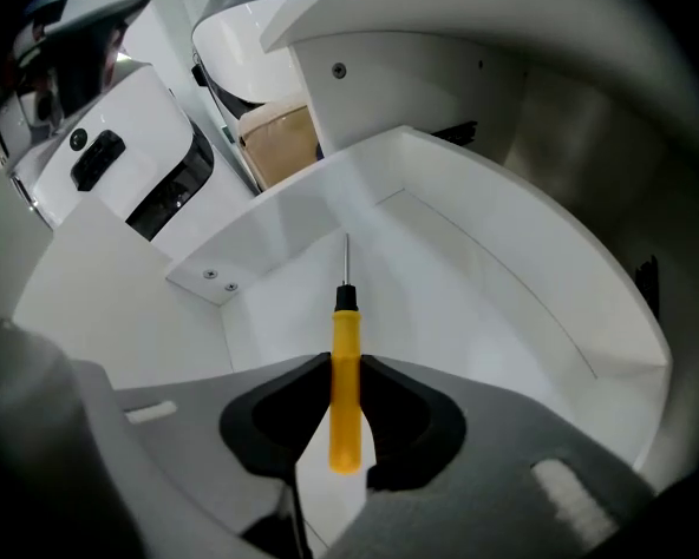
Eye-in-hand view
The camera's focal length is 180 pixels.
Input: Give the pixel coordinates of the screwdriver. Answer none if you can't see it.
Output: (343, 368)
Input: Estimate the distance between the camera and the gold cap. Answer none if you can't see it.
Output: none
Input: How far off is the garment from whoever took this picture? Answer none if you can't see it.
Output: none
